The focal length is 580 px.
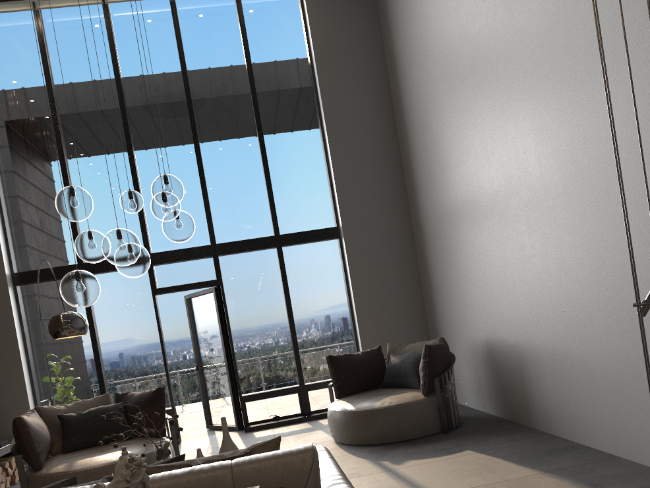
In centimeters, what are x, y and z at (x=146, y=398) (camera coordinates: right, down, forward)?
(-181, 155, 565)

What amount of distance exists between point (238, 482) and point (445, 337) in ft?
17.9

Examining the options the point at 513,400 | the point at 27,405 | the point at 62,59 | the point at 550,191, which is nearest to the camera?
the point at 550,191

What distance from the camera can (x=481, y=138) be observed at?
559cm

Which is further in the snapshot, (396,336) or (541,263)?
(396,336)

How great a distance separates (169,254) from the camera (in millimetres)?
7638

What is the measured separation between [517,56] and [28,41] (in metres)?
6.26

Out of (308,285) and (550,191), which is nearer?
(550,191)

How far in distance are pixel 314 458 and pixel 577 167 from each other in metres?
3.03

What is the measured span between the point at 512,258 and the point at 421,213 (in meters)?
2.42

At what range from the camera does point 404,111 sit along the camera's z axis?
7.74 m

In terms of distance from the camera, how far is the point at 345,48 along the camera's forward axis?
820 centimetres

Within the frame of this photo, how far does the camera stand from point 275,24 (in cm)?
841

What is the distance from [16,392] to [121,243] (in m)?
4.64

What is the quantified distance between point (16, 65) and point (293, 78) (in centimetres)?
356

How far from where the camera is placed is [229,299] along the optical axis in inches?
305

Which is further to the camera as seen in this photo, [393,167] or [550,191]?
[393,167]

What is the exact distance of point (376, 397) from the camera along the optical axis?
5791mm

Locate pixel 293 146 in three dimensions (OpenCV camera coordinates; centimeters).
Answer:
(-43, -130, 819)

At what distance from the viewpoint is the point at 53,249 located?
24.8ft

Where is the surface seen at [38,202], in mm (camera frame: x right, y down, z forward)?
(-3704, -519, 7624)

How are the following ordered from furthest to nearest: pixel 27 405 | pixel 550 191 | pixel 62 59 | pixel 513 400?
1. pixel 62 59
2. pixel 27 405
3. pixel 513 400
4. pixel 550 191

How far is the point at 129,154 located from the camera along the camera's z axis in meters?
7.77
